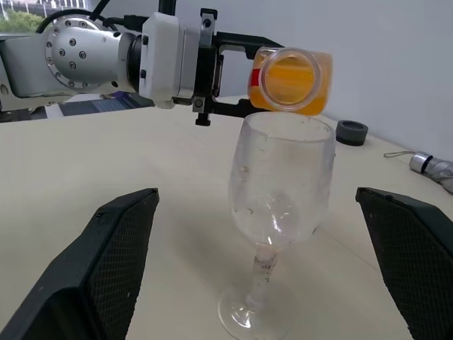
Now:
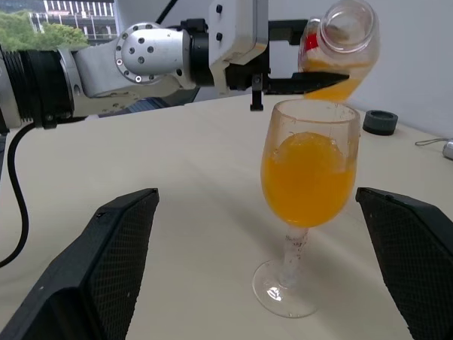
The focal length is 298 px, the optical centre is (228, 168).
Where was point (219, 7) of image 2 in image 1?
moved
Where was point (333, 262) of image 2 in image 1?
[303, 282]
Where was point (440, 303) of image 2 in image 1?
on the gripper
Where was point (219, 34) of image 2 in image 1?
moved
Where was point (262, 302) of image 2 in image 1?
[228, 328]
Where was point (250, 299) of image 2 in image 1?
[215, 325]
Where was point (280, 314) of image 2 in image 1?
out of view
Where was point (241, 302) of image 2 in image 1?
[206, 329]
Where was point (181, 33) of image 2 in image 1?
moved
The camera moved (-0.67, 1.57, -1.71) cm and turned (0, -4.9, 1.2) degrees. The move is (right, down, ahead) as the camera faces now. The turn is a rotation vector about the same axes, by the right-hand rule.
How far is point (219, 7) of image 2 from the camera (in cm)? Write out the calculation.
Same point in image 1: it moved, so can't triangulate
Depth by eye ≈ 21.2 cm
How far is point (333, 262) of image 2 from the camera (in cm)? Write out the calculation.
Same point in image 1: (303, 282)
Lens distortion: small
With the camera's turn undone = (303, 282) rotated by (0, 4.9, -1.2) degrees = (333, 283)
Disparity in y = 283 − 262 = 21 px
Pixels from centre = 283 − 168 = 115 px
Depth = (focal length × move down − pixels from centre × move ahead) / disparity = (298 × 1.57 − 115 × (-1.71)) / 21 = (467.86 − (-196.65)) / 21 = 664.51 / 21 = 31.6 cm
